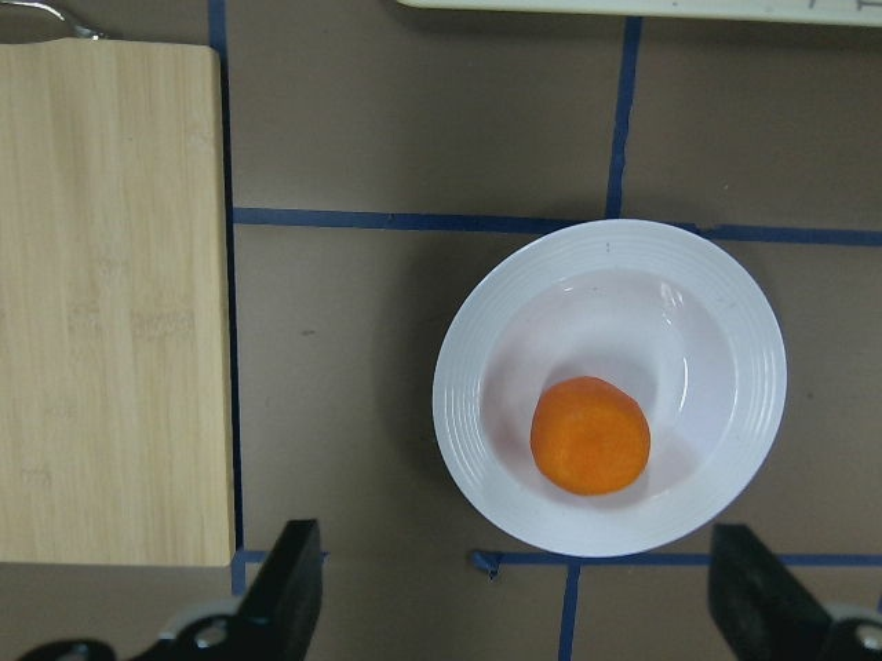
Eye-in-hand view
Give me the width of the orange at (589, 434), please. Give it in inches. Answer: approx. 2.7 inches
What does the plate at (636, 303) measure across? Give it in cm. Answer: approx. 21.9 centimetres
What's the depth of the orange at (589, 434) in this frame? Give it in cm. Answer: approx. 36.3 centimetres
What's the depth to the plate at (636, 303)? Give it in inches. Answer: approx. 15.8 inches
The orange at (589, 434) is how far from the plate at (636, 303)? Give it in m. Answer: approx. 0.093 metres
